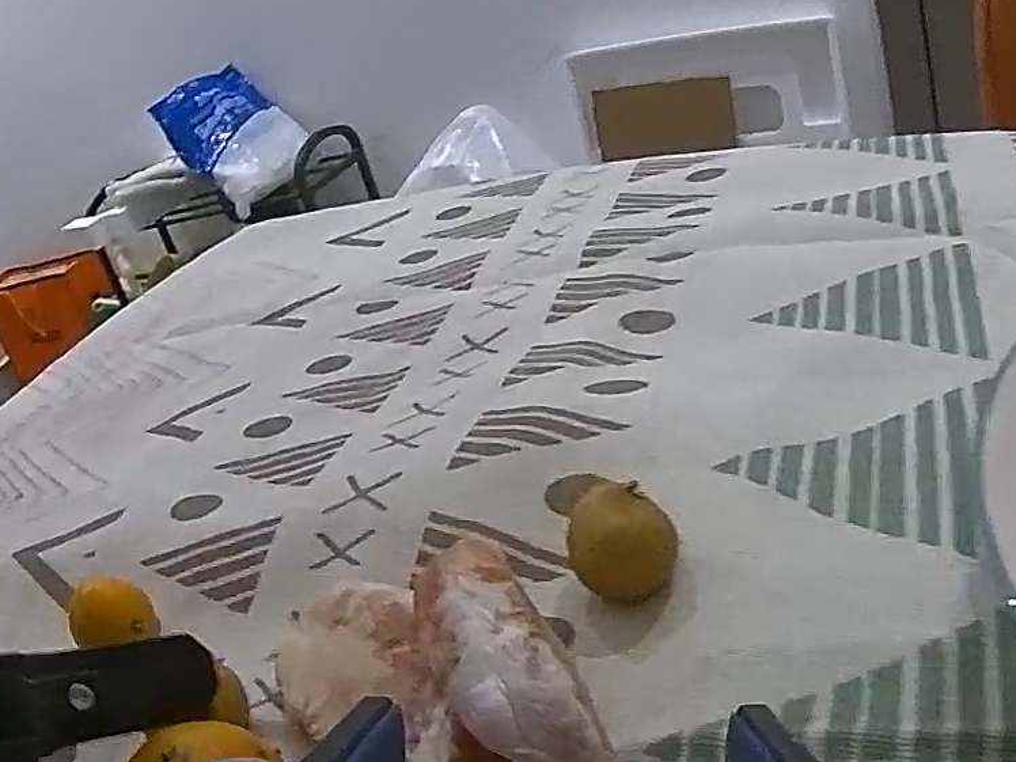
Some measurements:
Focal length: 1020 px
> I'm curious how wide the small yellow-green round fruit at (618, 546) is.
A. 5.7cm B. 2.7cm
B
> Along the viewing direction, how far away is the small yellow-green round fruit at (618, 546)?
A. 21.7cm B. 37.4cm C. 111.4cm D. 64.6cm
A
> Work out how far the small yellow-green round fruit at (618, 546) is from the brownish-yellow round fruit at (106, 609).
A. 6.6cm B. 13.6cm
B
